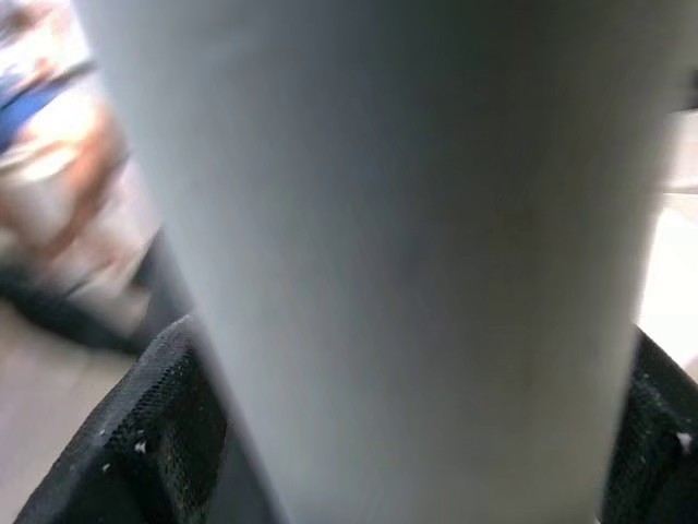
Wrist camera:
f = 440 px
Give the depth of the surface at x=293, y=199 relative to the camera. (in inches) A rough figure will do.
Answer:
About 2 in
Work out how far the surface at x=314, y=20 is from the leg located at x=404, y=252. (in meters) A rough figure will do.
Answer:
About 0.02 m
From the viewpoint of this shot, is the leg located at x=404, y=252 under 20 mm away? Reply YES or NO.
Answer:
NO
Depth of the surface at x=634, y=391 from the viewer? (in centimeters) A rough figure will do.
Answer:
About 6 cm
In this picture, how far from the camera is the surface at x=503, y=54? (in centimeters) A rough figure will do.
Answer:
About 4 cm
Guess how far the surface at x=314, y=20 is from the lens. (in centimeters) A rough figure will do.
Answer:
About 4 cm
